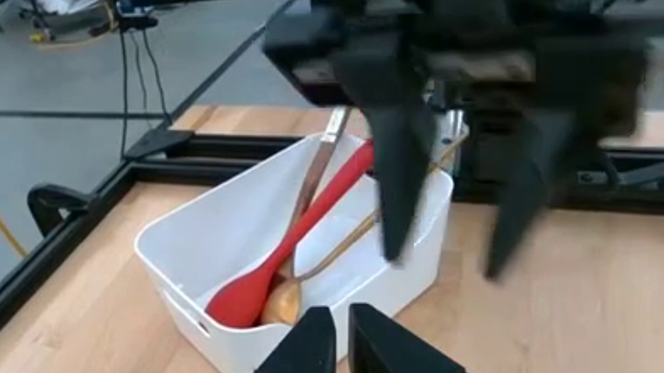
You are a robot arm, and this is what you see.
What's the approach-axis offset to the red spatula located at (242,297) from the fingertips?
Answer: 9.6 in
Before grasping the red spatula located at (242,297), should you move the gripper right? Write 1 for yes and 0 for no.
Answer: 0
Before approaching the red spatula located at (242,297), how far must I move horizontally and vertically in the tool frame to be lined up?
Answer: left by 1.6 in, down by 4.7 in
